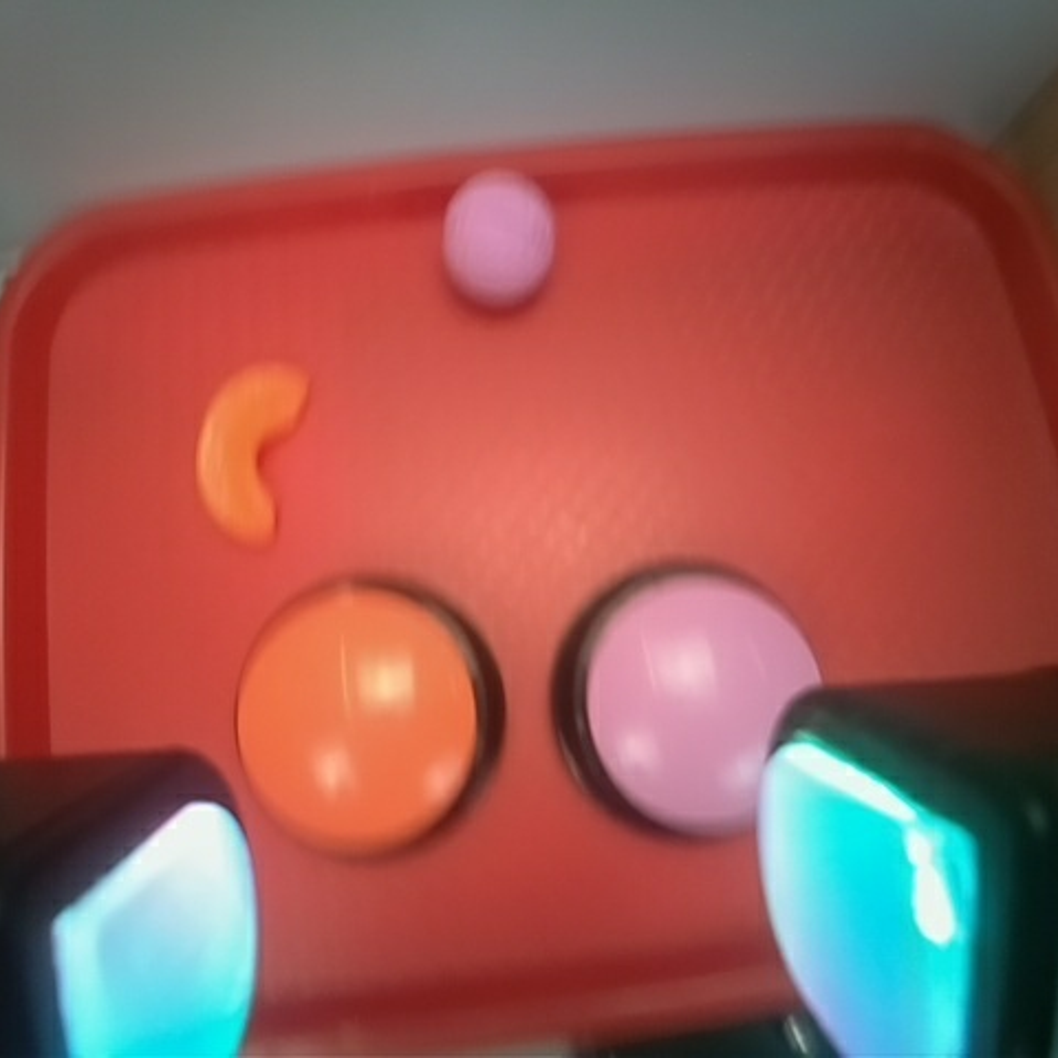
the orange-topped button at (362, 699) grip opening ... 8 centimeters
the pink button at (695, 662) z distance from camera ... 23 centimeters
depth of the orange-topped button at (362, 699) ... 23 centimeters
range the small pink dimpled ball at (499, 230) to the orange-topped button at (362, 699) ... 16 centimeters
